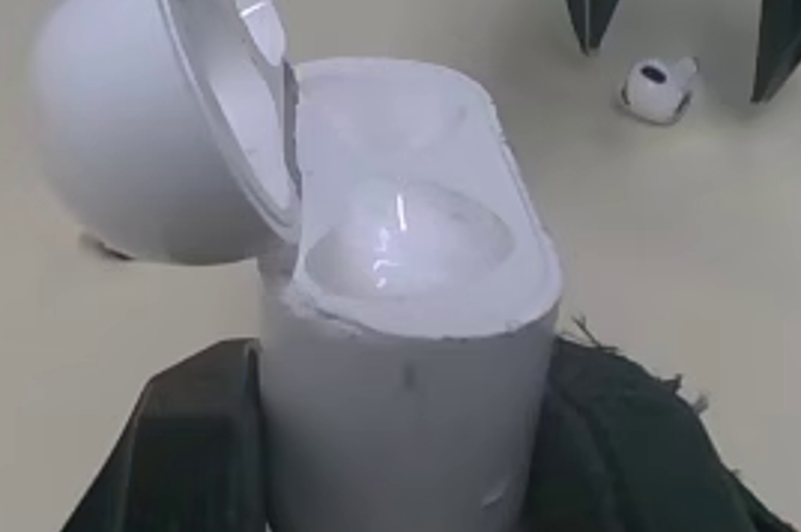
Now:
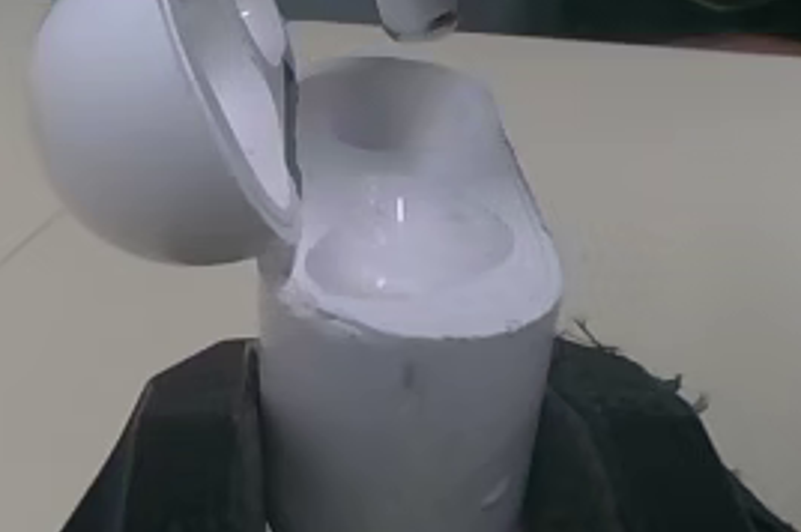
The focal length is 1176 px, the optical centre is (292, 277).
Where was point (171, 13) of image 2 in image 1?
on the gripper
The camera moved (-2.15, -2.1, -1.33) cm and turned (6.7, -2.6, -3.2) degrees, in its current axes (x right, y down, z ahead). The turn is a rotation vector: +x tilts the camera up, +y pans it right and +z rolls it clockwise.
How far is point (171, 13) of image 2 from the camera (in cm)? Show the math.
In image 1: it moves with the camera, so can't triangulate
Depth ≈ 6.9 cm
